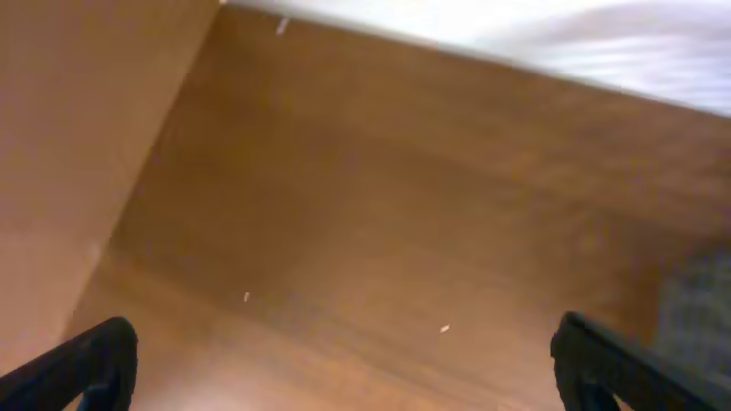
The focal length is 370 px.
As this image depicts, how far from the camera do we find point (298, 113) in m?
0.512

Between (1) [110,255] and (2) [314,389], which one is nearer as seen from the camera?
(2) [314,389]

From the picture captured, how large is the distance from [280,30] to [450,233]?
385 millimetres

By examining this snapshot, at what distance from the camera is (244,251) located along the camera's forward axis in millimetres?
480

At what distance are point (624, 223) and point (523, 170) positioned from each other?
12.6 centimetres

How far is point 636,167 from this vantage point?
43.5 centimetres

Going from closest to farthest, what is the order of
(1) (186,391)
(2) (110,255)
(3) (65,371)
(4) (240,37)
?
(3) (65,371), (1) (186,391), (2) (110,255), (4) (240,37)

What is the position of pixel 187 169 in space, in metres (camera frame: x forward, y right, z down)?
(0.518, -0.251, -0.052)

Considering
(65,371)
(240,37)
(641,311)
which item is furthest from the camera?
(240,37)

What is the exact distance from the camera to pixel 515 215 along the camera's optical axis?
44.3 cm

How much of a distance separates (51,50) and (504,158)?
51.0 centimetres

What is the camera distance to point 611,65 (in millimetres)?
422

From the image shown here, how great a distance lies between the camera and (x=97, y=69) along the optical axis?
424mm

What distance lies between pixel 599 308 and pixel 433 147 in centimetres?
26.5

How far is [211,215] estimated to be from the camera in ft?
1.633

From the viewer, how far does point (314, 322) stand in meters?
0.449

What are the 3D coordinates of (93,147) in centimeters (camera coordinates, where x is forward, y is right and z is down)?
(44.5, -33.2, -7.1)

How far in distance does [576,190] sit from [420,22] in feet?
0.919

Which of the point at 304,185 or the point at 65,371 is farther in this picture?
the point at 304,185

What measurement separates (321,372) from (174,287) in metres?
0.224

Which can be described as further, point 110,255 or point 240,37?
point 240,37

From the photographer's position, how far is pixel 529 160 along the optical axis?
455mm

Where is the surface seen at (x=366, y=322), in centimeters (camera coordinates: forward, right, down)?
(44.0, -0.1, 13.7)
